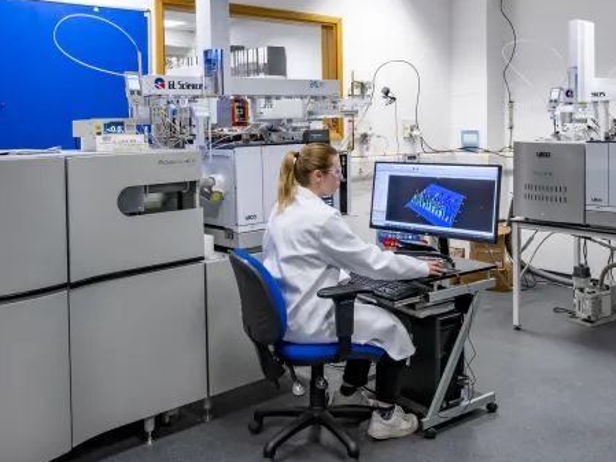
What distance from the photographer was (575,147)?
12.2 ft

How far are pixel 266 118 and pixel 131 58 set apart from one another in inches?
48.2

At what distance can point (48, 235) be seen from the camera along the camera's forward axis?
2429mm

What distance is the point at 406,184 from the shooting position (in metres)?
3.16

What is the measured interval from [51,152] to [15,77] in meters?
1.35

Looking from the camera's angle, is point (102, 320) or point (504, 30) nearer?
point (102, 320)

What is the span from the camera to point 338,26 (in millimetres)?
4971

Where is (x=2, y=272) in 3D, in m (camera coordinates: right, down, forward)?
(-0.96, 0.13, 2.33)

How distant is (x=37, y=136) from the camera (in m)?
3.73

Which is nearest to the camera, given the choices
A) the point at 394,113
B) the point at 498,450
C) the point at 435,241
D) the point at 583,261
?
the point at 498,450

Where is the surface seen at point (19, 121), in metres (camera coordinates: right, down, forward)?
(-1.45, -0.56, 3.67)

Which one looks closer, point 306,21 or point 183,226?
point 183,226

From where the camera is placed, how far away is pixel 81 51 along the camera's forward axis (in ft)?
12.6

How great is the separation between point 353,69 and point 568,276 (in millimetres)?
2338

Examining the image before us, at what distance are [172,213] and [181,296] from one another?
13.3 inches

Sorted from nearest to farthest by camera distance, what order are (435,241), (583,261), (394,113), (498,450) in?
(498,450) < (435,241) < (583,261) < (394,113)

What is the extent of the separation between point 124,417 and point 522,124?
4110 millimetres

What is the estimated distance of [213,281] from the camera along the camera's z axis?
2.94m

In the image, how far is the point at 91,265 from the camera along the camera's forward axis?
257 centimetres

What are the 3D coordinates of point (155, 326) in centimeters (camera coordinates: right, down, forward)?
(-58, 37, 278)

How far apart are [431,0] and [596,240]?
7.71 ft

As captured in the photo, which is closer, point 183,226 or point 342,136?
point 183,226

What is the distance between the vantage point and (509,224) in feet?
14.8
